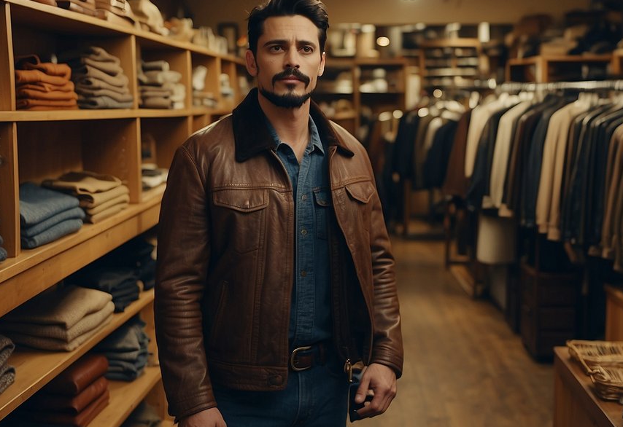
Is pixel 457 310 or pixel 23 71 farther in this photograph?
pixel 457 310

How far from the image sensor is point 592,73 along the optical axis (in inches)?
246

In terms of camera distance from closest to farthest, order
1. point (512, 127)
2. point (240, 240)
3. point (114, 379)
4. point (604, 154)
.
1. point (240, 240)
2. point (114, 379)
3. point (604, 154)
4. point (512, 127)

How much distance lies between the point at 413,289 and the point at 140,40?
12.1 ft

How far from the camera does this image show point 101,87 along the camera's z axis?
2.93 meters

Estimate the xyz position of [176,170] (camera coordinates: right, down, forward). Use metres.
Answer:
(-0.32, -0.10, 1.77)

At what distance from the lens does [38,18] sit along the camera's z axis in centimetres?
249

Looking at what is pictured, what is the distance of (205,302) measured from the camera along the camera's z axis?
1791 mm

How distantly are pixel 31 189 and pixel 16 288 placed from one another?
619 mm

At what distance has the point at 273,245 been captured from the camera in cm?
175

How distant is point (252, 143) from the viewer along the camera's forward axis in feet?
5.87

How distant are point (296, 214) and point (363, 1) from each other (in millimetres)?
7209

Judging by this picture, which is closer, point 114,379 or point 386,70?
point 114,379

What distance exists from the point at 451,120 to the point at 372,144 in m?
2.17

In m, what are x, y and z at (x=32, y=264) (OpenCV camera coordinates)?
(-0.77, 0.14, 2.10)

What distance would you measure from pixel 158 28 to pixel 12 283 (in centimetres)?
204

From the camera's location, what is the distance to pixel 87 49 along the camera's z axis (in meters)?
2.97

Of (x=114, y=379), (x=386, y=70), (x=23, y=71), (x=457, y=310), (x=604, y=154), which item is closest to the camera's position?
(x=23, y=71)

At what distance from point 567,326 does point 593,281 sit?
324 mm

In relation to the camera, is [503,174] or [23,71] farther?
[503,174]

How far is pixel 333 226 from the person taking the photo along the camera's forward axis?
1.83m

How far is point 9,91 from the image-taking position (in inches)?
80.9

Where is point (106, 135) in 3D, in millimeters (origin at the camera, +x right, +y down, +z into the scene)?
(-891, -338, 3273)
